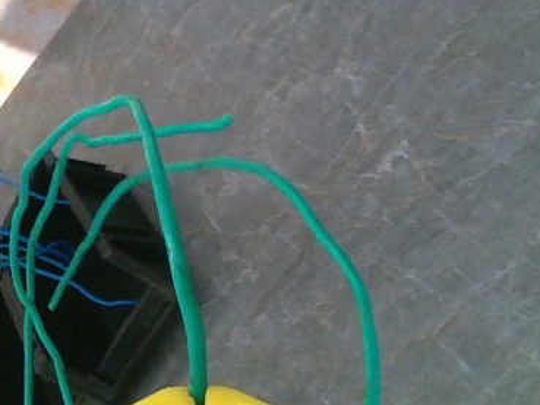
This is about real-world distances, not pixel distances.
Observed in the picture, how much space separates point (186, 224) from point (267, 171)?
91 millimetres

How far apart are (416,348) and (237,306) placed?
0.439 ft

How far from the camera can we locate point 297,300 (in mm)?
380

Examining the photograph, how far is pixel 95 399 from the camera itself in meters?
0.441

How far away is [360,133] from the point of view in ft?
1.202

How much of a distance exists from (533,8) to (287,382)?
0.852 feet

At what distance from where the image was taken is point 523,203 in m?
0.303

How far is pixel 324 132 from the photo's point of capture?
38.4cm

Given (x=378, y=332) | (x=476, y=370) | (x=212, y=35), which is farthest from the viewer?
(x=212, y=35)

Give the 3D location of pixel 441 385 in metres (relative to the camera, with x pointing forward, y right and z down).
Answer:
(0.315, 0.090, 0.097)

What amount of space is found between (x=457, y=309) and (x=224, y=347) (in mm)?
171

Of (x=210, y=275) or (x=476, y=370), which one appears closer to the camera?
(x=476, y=370)

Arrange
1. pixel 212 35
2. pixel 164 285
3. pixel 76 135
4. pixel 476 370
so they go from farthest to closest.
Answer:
pixel 76 135, pixel 212 35, pixel 164 285, pixel 476 370

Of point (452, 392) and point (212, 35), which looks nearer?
point (452, 392)

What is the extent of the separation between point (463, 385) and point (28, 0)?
55.9 centimetres

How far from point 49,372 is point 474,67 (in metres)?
0.365

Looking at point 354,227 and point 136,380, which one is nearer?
point 354,227

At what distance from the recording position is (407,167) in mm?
344

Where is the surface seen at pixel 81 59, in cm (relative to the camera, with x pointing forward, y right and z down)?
(59.3, -20.2, -15.4)

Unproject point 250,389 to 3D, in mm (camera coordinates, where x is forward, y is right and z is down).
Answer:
(395, -14, 129)

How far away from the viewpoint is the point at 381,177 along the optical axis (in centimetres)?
35.4

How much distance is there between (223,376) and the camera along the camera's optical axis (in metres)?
0.411

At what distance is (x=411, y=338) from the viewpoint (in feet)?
1.080
